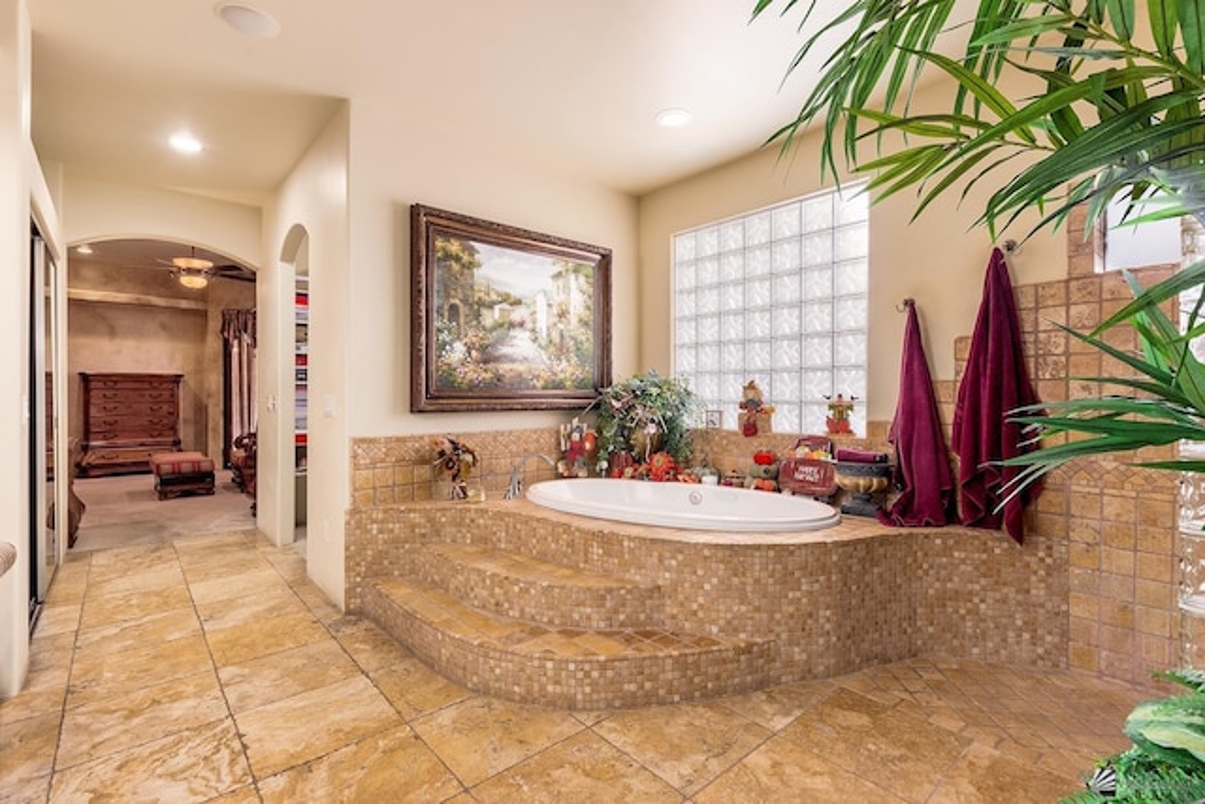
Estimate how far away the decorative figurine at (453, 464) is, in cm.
314.8
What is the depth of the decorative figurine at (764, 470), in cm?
333.9
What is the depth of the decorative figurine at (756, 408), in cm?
351.2
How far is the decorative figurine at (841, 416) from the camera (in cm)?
312.9
